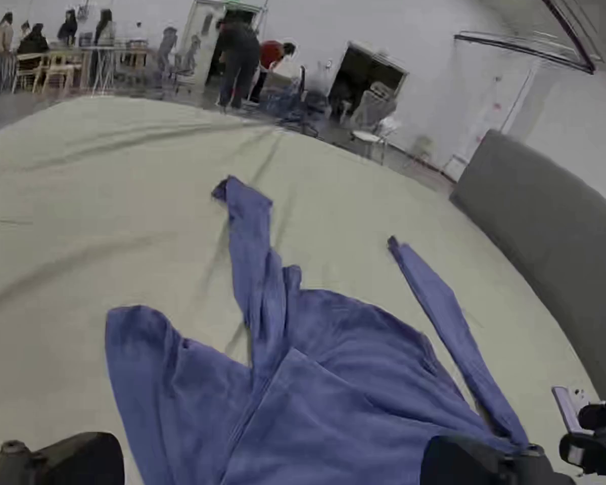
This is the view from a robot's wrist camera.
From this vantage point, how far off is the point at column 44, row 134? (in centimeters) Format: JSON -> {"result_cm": 54.2}
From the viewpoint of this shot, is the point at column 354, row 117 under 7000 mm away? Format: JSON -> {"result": true}
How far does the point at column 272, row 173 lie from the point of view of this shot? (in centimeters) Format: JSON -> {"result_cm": 72.1}
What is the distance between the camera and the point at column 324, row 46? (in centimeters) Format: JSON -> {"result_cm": 569.3}
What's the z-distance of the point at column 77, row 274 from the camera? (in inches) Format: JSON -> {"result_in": 10.5}
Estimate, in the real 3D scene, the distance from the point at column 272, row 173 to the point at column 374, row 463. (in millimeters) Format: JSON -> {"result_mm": 653}
